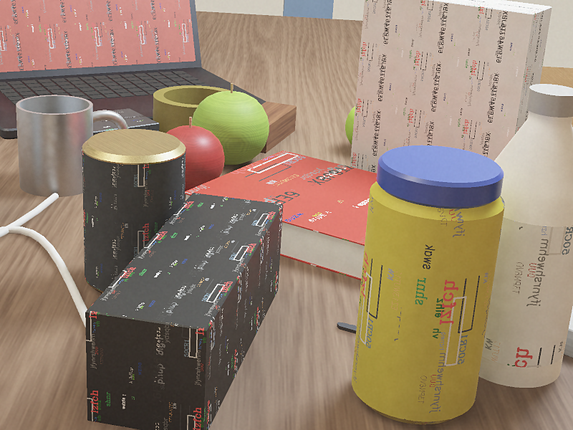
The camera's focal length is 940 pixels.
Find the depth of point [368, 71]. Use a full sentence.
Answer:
Point [368, 71] appears at a camera distance of 90.6 cm.
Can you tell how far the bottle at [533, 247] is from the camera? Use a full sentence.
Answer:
The estimated depth of the bottle at [533, 247] from the camera is 57.2 cm.
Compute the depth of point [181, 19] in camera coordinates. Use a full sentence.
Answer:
Relative to the camera, point [181, 19] sits at a depth of 134.4 cm.
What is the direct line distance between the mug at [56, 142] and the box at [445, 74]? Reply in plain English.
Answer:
Straight-line distance, the mug at [56, 142] to the box at [445, 74]: 36.0 cm.
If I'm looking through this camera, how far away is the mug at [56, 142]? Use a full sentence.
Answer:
From the lens, the mug at [56, 142] is about 85.6 cm away.
